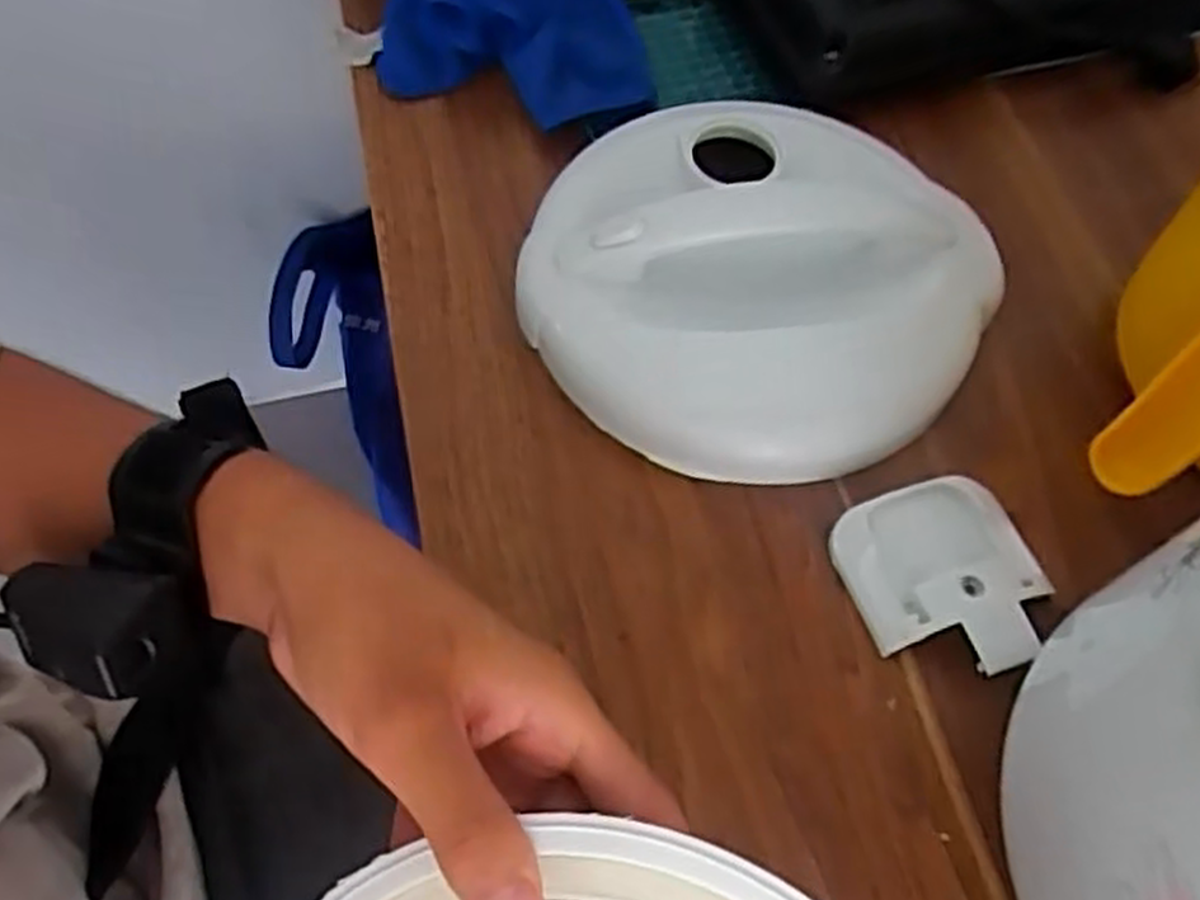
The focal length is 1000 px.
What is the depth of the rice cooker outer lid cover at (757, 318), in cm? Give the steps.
Endpoints: (513, 294), (1004, 294)
Physical size ≈ 21.6 cm
Apparent size = 1004 - 513 = 491 px
Distance from the camera = focal length · physical size / apparent size = 1000 · 21.6 / 491 = 44.0 cm
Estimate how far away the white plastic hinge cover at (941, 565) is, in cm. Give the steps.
Endpoints: (896, 490), (995, 675)
Physical size ≈ 8.2 cm
Apparent size = √((995 - 896)² + (675 - 490)²) = 210 px
Distance from the camera = focal length · physical size / apparent size = 1000 · 8.2 / 210 = 39.0 cm
